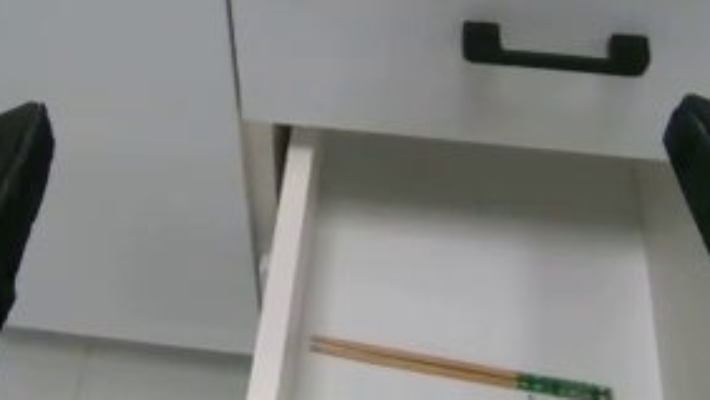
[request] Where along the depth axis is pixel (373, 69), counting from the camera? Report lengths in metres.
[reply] 0.459
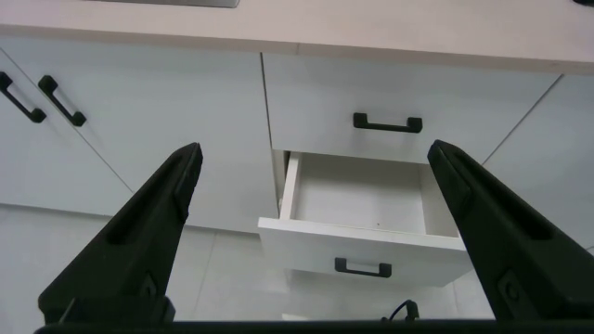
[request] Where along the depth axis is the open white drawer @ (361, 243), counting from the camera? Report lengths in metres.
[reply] 0.535
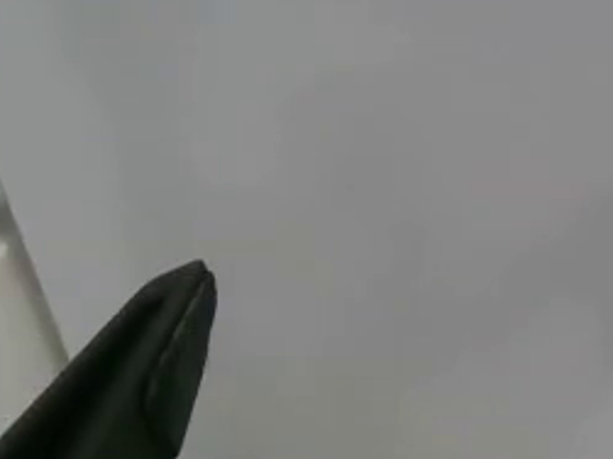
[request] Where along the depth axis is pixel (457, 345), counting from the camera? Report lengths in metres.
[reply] 0.361
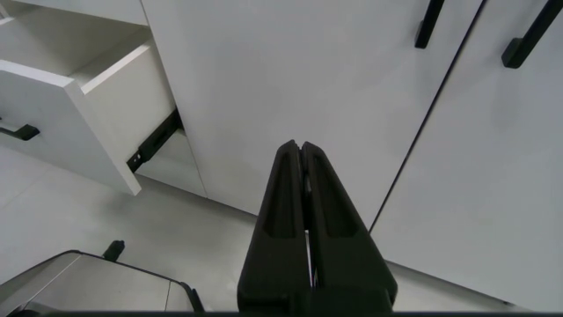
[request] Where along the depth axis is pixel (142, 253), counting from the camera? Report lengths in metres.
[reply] 0.742
